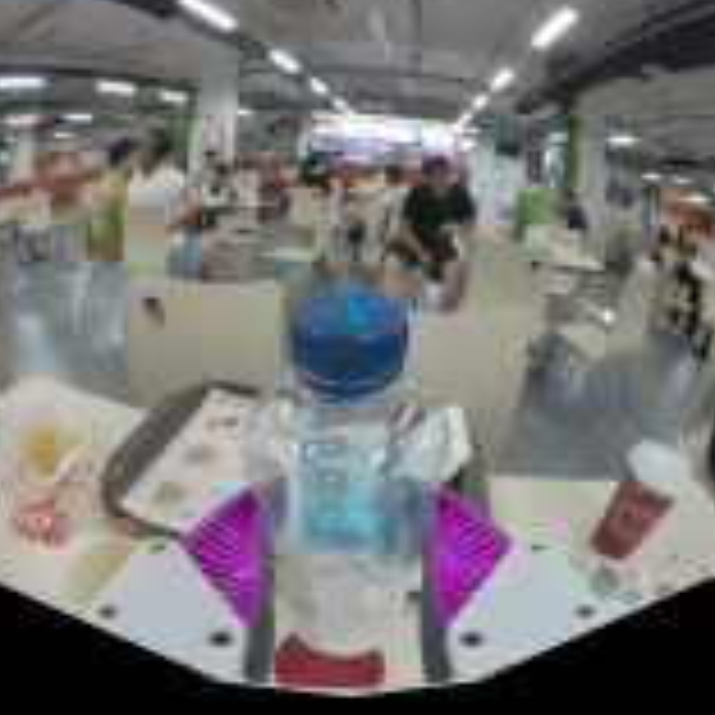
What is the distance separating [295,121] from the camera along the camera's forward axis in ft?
21.647

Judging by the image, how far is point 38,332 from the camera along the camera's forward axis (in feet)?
7.540

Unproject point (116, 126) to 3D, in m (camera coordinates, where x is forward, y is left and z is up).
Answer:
(5.544, 4.542, 4.278)

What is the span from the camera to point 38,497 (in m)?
0.325

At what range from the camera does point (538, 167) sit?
6.592 meters

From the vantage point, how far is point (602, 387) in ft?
7.805

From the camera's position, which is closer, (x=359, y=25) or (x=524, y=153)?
(x=359, y=25)

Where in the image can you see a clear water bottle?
(346, 465)

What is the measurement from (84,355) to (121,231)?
831 millimetres

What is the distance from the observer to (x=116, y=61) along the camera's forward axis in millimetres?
4406

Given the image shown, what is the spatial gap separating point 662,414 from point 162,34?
7562 mm

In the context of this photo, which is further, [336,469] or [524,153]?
[524,153]

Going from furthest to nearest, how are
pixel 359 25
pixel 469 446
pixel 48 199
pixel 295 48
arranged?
pixel 295 48
pixel 359 25
pixel 48 199
pixel 469 446

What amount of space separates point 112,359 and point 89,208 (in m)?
1.010

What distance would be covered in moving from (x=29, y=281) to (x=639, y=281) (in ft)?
16.984

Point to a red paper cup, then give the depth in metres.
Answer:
(643, 501), 0.306 metres

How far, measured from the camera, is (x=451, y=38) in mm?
4503

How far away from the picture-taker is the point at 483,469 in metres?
0.452

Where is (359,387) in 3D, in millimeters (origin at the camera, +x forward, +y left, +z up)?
(83, 0, -6)

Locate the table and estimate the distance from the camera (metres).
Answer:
(112, 556), 0.225 metres
